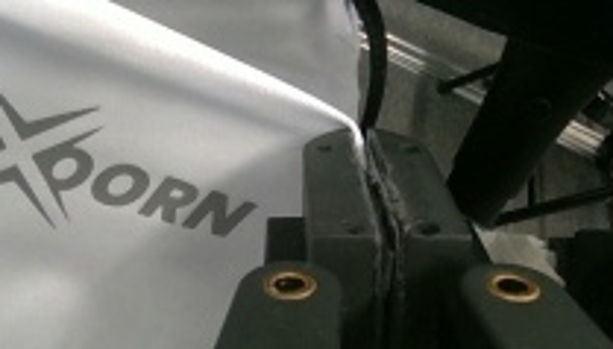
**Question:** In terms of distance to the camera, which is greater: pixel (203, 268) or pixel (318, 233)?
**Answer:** Pixel (203, 268).

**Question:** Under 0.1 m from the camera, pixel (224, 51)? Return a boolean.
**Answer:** False

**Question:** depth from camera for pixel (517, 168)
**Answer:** Around 0.550 m.

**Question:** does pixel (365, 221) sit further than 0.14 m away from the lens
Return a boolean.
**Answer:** False

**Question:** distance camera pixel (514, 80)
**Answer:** Around 0.483 m.

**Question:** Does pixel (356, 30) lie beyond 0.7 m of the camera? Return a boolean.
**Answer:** False

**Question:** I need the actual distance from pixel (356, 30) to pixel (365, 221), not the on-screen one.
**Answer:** Around 0.253 m.

